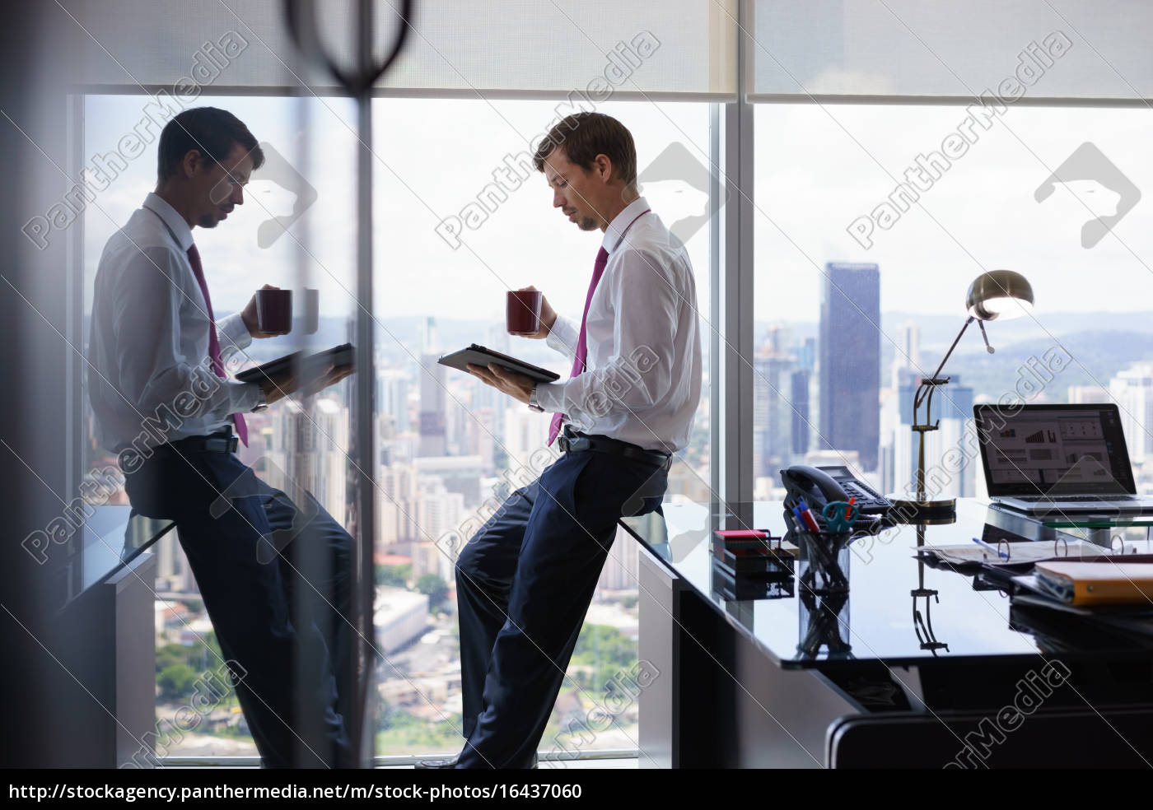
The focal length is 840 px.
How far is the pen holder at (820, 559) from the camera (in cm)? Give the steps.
Edge pixels: (823, 531), (823, 596)
Physical span across the view ≈ 11.0 cm
Span in pixels = 596 - 531 = 65 px
Distance from the camera = focal length · physical span / span in pixels = 840 · 11.0 / 65 = 142.2 cm
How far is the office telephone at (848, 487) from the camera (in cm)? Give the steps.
Edge pixels: (781, 470), (890, 507)
Physical span across the view ≈ 22.3 cm
Span in pixels = √((890 - 781)² + (507 - 470)²) = 115 px
Distance from the camera = focal length · physical span / span in pixels = 840 · 22.3 / 115 = 162.9 cm
